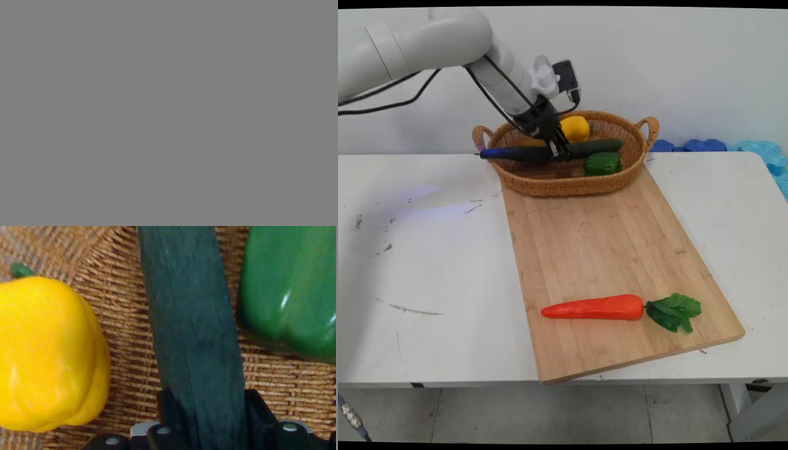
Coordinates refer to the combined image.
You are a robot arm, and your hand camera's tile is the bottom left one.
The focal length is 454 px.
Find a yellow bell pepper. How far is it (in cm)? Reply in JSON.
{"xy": [33, 353], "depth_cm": 21.9}
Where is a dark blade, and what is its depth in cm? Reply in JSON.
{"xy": [191, 327], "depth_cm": 17.6}
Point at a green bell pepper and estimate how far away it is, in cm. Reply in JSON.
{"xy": [312, 267], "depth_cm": 19.3}
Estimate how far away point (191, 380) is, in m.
0.173
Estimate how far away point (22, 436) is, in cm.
28.3
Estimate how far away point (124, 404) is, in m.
0.274
